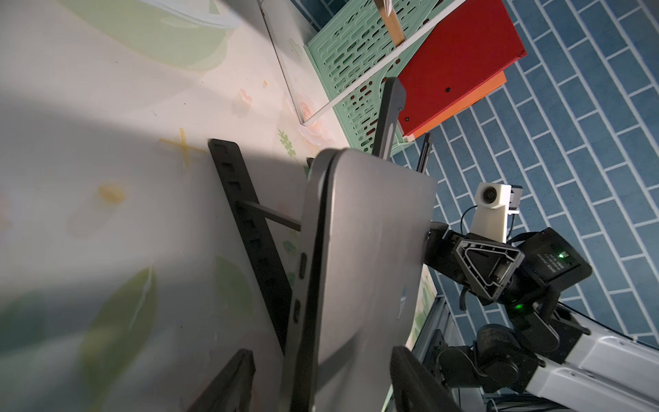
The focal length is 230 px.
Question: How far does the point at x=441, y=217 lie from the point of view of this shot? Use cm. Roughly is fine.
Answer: 71 cm

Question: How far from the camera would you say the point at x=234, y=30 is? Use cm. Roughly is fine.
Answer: 28 cm

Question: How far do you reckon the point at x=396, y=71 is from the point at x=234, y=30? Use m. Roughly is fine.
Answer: 0.33 m

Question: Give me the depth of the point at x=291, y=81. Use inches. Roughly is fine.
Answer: 14 in

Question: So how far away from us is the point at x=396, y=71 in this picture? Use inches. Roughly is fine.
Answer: 19 in

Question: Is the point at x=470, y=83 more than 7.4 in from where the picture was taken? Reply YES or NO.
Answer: YES

